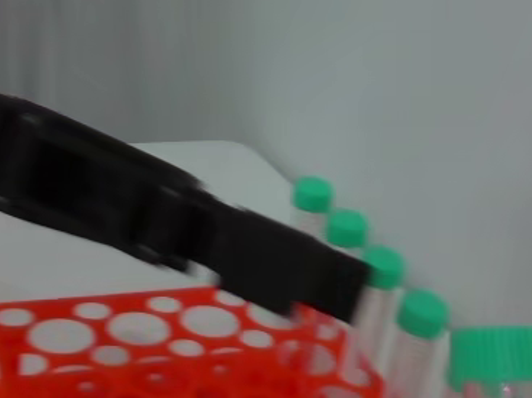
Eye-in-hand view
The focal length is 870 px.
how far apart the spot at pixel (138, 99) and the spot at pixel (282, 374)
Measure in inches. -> 24.7 in
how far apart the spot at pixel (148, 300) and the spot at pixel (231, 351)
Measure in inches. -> 2.0 in
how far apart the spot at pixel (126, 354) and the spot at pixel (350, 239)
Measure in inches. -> 4.8 in
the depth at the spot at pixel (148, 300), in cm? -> 44.8 cm
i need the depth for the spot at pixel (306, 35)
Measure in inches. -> 26.8 in
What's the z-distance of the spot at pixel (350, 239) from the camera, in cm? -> 41.1 cm
